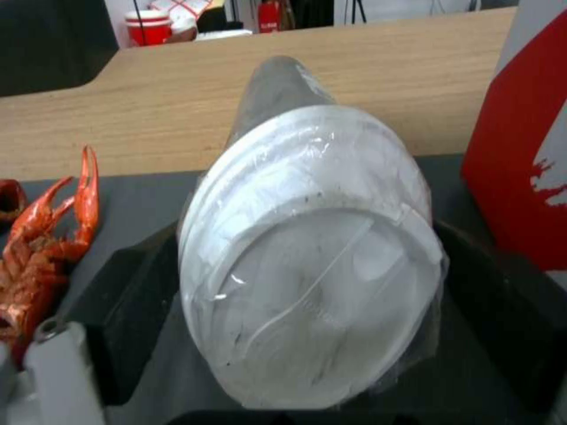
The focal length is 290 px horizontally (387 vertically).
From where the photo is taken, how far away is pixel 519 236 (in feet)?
0.409

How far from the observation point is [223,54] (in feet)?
1.233

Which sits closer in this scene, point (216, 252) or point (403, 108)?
point (216, 252)

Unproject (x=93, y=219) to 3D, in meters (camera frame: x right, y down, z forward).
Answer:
(-0.126, 0.003, 0.188)

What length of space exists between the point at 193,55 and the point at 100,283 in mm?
361

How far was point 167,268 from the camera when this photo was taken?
0.097 metres

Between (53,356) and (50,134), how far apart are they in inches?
12.27

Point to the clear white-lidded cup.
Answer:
(307,248)

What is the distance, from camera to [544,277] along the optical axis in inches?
3.18

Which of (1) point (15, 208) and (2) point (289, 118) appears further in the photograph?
(1) point (15, 208)

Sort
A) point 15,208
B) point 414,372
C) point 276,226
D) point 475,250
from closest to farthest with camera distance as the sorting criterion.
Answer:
point 276,226, point 475,250, point 414,372, point 15,208

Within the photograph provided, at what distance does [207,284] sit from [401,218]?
0.175 ft

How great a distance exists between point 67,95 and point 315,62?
0.302 meters

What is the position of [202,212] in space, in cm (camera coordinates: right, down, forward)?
(-2.3, 0.0, 8.1)

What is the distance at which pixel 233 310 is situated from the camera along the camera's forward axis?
0.083 metres

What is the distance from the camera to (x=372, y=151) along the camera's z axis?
0.078m

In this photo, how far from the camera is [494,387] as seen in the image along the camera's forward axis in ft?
0.391

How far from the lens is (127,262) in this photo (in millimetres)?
86
